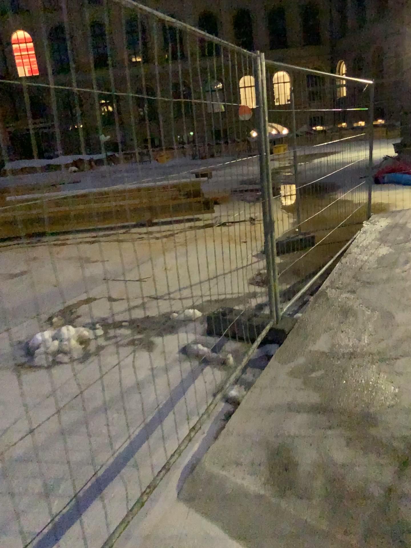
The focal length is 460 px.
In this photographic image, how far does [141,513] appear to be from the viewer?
6.02 ft

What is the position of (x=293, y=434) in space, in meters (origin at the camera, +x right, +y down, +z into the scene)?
(0.43, 0.81, 2.23)

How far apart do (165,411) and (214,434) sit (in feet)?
1.20

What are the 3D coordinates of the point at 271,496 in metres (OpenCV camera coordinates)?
(0.28, 0.94, 1.88)

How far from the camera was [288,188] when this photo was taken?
3357 mm

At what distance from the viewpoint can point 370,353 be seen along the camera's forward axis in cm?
285

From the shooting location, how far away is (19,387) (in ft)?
7.13

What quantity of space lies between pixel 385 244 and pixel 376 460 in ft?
10.5

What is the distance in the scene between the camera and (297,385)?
2.62 m

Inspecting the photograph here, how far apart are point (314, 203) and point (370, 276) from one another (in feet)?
2.67

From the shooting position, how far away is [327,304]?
3684 millimetres

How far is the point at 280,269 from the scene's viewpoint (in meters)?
3.41

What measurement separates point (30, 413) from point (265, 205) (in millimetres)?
1801

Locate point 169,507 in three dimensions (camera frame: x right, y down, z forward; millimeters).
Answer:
(-149, 1006, 1913)

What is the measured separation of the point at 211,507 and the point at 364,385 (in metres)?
1.14

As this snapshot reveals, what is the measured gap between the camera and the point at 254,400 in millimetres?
2537

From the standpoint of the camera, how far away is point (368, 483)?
6.14 feet
